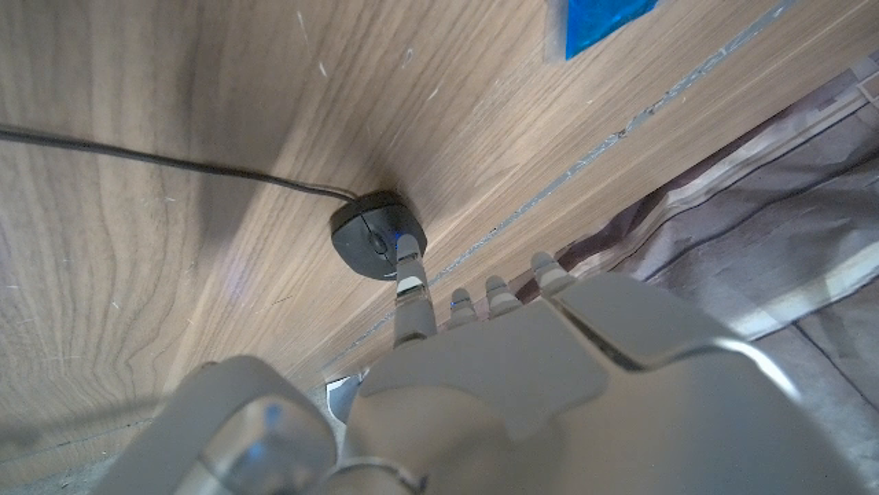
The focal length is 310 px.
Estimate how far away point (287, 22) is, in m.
0.101
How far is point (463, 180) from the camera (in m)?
0.225
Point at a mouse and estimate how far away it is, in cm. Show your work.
Location: (371, 222)
Edge pixels: (345, 262), (410, 207)
Size in the image = sqrt((410 - 345)^2 + (262 - 207)^2) = 85 px
Actual size: about 5.7 cm
Distance = focal length * actual size / size in the image = 310 * 5.7 / 85 = 20.8 cm
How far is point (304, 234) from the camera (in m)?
0.205
